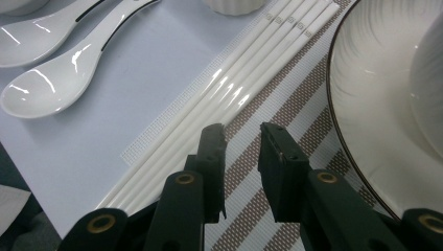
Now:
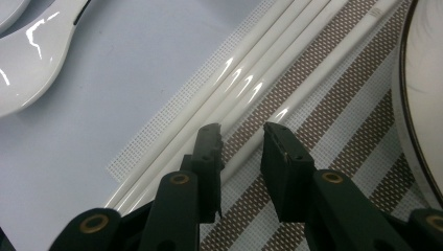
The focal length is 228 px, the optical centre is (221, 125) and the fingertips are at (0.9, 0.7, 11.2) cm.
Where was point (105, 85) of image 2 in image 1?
[121, 94]
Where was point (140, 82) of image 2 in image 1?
[148, 92]
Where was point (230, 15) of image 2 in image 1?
[216, 42]
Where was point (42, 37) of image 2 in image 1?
[78, 59]
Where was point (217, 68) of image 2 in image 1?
[205, 81]
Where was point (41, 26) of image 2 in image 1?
[78, 52]
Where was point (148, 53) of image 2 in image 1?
[154, 71]
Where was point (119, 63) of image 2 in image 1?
[132, 78]
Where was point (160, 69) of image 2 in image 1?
[163, 82]
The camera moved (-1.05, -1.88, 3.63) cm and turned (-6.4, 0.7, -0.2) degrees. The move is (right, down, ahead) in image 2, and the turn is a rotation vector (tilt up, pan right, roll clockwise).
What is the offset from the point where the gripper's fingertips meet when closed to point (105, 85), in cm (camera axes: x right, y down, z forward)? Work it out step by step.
Match in image 1: (121, 94)
Lens distortion: small
With the camera's turn undone = (121, 94) rotated by (6.4, -0.7, 0.2) degrees = (116, 67)
Disparity in y = 67 - 85 = -18 px
Pixels from centre = 67 - 125 = -58 px
Depth = (focal length * move down - pixels from centre * move ahead) / disparity = (228 * (-1.88) - (-58) * 3.63) / (-18) = (-428.64 - (-210.54)) / (-18) = -218.1 / (-18) = 12.1 cm
Right of the camera = (x - centre x) * depth / focal length = (105 - 221) * 12.1 / 228 = -6.2 cm
Down from the camera = (y - centre y) * depth / focal length = (85 - 125) * 12.1 / 228 = -2.1 cm
Offset = (right, down, depth) - fingertips = (-6.2, -2.1, 12.1) - (0.9, 0.7, 11.2) = (-7.1, -2.8, 0.9) cm
Between the fingers? no
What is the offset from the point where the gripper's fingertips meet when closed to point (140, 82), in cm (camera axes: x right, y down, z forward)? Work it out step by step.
Match in image 1: (148, 92)
Lens distortion: small
With the camera's turn undone = (148, 92) rotated by (6.4, -0.7, 0.2) degrees = (143, 65)
Disparity in y = 65 - 82 = -17 px
Pixels from centre = 65 - 125 = -60 px
Depth = (focal length * move down - pixels from centre * move ahead) / disparity = (228 * (-1.88) - (-60) * 3.63) / (-17) = (-428.64 - (-217.8)) / (-17) = -210.84 / (-17) = 12.4 cm
Right of the camera = (x - centre x) * depth / focal length = (140 - 221) * 12.4 / 228 = -4.4 cm
Down from the camera = (y - centre y) * depth / focal length = (82 - 125) * 12.4 / 228 = -2.3 cm
Offset = (right, down, depth) - fingertips = (-4.4, -2.3, 12.4) - (0.9, 0.7, 11.2) = (-5.3, -3.0, 1.2) cm
Between the fingers? no
